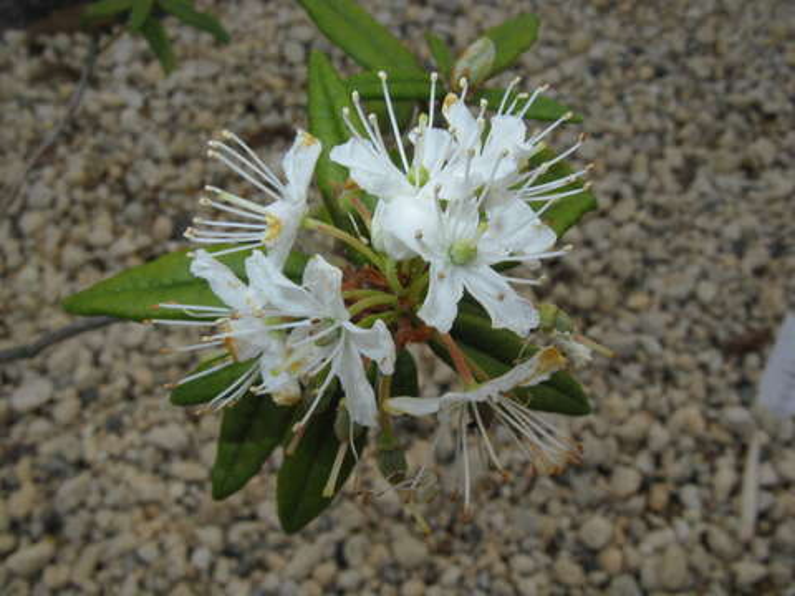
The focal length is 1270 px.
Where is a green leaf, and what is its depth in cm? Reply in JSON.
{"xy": [159, 288], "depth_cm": 16.6}
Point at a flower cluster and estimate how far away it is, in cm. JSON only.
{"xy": [391, 272], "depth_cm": 14.7}
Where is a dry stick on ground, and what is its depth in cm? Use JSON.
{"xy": [63, 120], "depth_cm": 24.5}
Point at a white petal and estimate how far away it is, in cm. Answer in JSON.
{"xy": [512, 378], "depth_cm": 14.2}
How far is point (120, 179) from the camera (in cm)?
29.5
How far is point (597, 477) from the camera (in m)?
0.25
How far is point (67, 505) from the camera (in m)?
0.24
